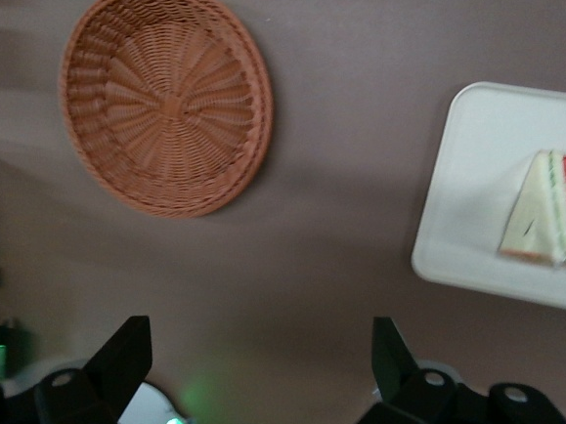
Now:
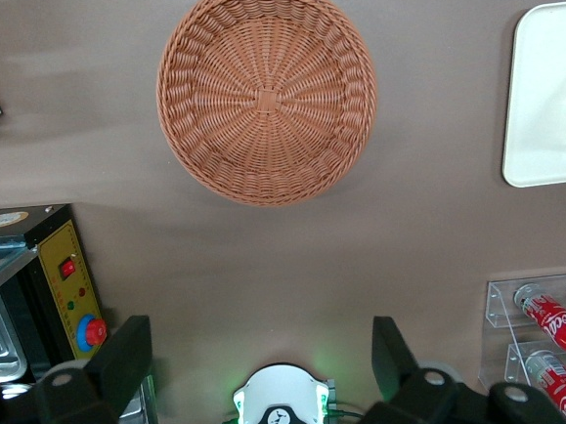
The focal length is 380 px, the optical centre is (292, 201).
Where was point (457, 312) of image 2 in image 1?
[337, 395]
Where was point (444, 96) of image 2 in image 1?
[361, 153]
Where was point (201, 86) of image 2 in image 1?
[116, 75]
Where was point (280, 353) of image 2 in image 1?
hidden
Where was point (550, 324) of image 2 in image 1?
out of view
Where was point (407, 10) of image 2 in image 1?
[336, 51]
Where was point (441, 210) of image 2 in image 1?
[338, 277]
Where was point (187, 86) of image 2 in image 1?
[100, 71]
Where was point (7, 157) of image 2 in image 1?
out of view
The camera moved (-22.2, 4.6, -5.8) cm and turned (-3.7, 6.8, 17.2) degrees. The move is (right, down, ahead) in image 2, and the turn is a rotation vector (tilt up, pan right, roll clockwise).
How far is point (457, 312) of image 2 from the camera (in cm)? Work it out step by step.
Same point in image 1: (337, 395)
Lens distortion: small
Corrected for the turn = (337, 395) rotated by (3.7, -6.8, -17.2) degrees = (341, 348)
Shift in x = 341 - 457 = -116 px
Pixels from centre = 341 - 292 = 49 px
Depth = (focal length * move right - pixels from centre * move ahead) / shift = (380 * (-22.2) - 49 * (-5.8)) / (-116) = (-8436 - (-284.2)) / (-116) = -8151.8 / (-116) = 70.3 cm
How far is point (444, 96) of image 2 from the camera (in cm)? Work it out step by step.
Same point in image 1: (361, 153)
Lens distortion: small
Corrected for the turn = (361, 153) rotated by (3.7, -6.8, -17.2) degrees = (296, 117)
Shift in x = 296 - 444 = -148 px
Pixels from centre = 296 - 292 = 4 px
Depth = (focal length * move right - pixels from centre * move ahead) / shift = (380 * (-22.2) - 4 * (-5.8)) / (-148) = (-8436 - (-23.2)) / (-148) = -8412.8 / (-148) = 56.8 cm
